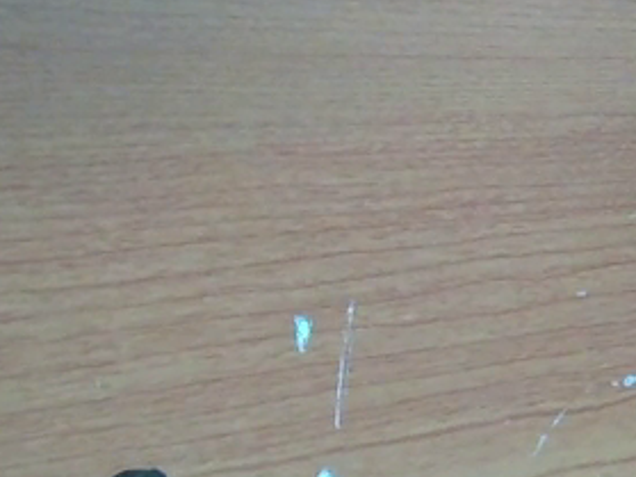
What's the range from the camera to point <283, 103>? Measure in millimeters.
220 millimeters
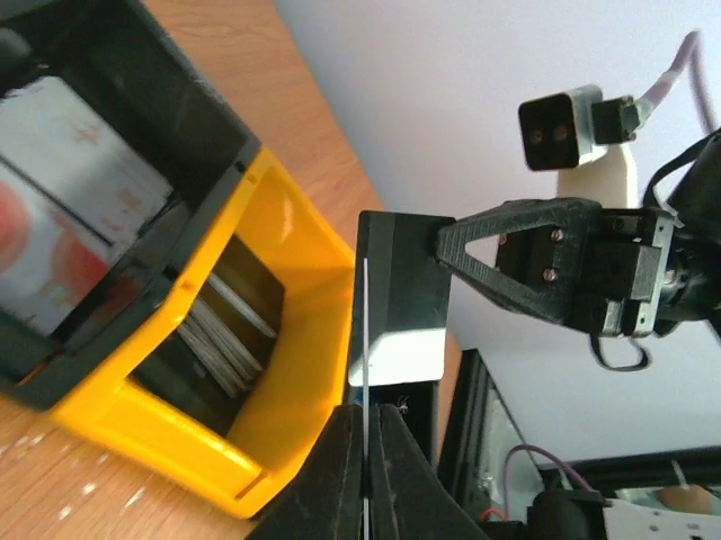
What's the range from the camera to point <557, 110>? Measure in millimeters.
240 millimeters
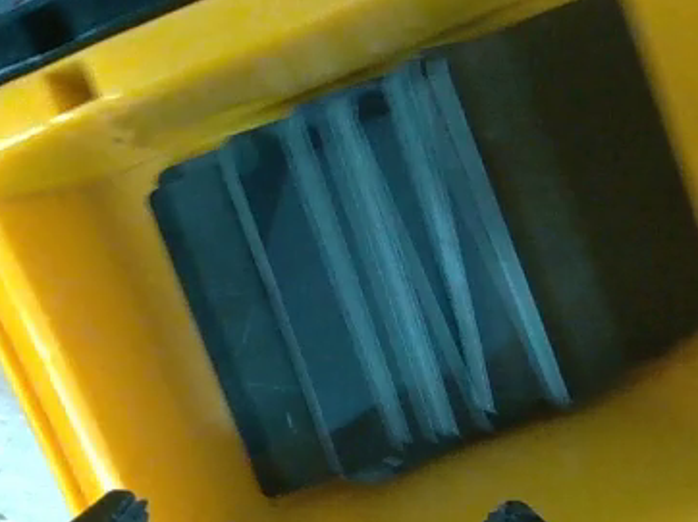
What's the range from the camera to point <16, 99>? Measure in millimeters.
115 millimeters
